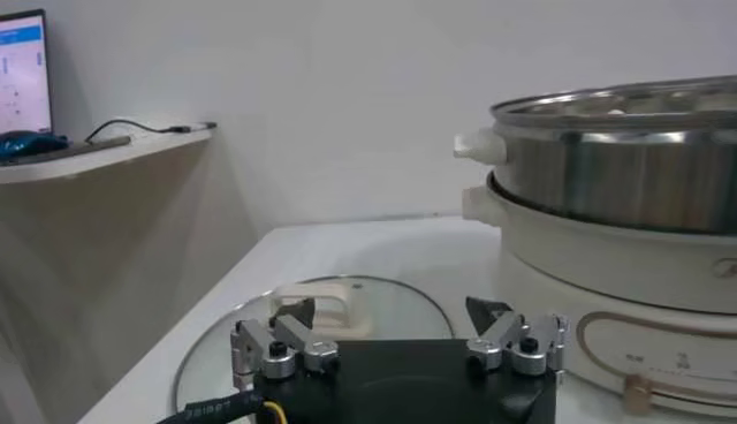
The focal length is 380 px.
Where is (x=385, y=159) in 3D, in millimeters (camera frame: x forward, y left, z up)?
(712, -24, 105)

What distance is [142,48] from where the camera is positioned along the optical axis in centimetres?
69.9

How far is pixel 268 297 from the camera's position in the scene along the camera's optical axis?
19.92 inches

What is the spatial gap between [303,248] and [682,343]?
52.1 centimetres

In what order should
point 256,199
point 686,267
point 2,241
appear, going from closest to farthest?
point 686,267, point 256,199, point 2,241

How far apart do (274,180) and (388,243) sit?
10.82 inches

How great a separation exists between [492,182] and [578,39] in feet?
1.31

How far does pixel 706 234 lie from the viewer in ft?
0.72

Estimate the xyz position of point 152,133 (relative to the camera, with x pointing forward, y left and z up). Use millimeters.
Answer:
(639, 374, 140)

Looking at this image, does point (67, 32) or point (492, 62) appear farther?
point (67, 32)

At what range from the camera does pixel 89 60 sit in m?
0.72

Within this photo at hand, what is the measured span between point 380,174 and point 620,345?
1.666 feet

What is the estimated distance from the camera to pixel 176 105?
0.72m

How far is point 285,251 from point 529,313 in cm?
42.8

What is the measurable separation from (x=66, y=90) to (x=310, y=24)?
51.5 centimetres

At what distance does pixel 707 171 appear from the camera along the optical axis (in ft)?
0.69

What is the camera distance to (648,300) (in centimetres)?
25.8

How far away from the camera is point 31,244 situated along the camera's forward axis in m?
0.87

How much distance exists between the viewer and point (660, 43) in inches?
23.39

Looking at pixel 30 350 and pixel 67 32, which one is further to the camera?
pixel 30 350

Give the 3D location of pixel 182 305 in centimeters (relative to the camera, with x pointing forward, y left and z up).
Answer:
(87.7, 44.2, -21.0)

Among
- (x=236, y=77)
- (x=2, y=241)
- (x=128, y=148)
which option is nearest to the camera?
(x=128, y=148)

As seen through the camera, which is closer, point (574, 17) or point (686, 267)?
point (686, 267)
